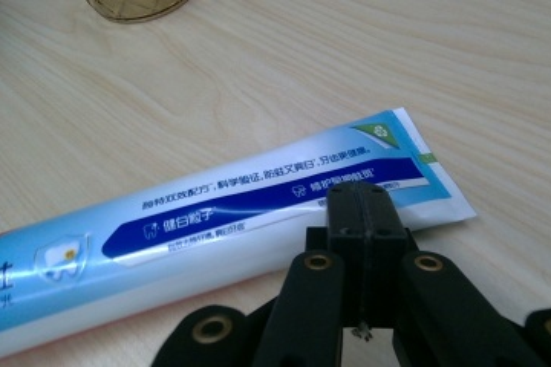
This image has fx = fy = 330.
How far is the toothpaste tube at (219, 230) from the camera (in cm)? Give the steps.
Actual size ≈ 4.0 cm
Opposite edges: (202, 172), (234, 280)
Size in pixels = sqrt((234 - 202)^2 + (280 - 172)^2) = 113 px
Depth = focal length * actual size / size in pixels = 330 * 4.0 / 113 = 11.7 cm
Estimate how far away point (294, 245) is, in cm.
11.3
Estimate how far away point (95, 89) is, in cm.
18.2
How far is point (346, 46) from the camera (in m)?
0.181
